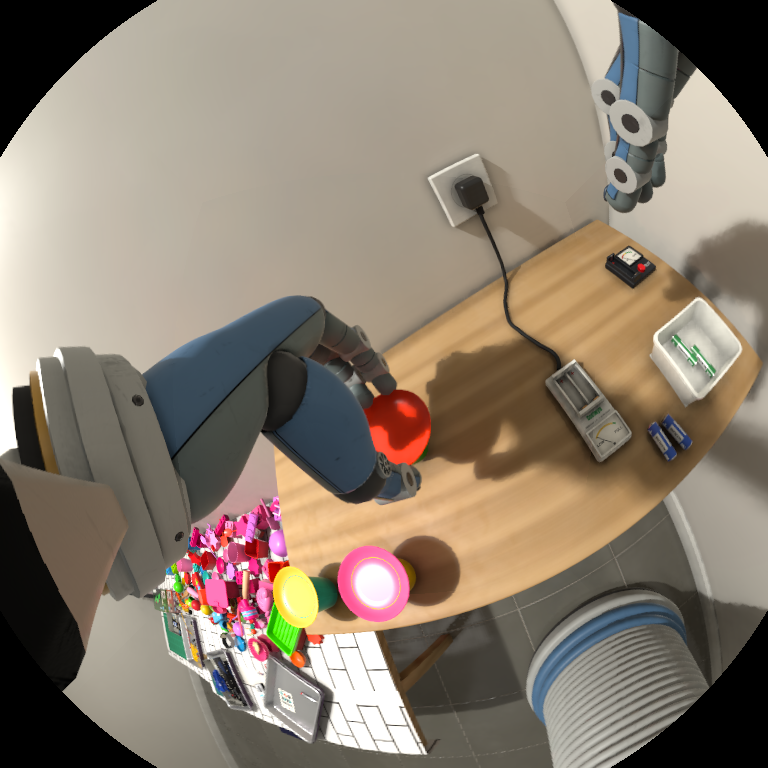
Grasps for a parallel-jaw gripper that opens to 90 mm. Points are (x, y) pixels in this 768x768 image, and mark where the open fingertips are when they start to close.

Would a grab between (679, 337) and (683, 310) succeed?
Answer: No

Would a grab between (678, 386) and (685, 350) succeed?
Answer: No

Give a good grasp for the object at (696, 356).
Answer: [[690, 377], [694, 343]]

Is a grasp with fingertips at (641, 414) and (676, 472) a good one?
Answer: Yes

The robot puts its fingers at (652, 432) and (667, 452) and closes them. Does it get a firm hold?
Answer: No

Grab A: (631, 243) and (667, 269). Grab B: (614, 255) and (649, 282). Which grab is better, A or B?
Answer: B

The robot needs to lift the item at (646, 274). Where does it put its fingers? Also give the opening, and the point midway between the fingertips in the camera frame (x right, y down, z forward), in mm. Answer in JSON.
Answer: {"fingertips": [[602, 261], [647, 286]], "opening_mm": 89, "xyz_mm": [377, -173, 275]}

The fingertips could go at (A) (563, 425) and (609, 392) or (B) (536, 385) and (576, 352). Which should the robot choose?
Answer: A

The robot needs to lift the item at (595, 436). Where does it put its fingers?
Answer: [[564, 426], [609, 392]]

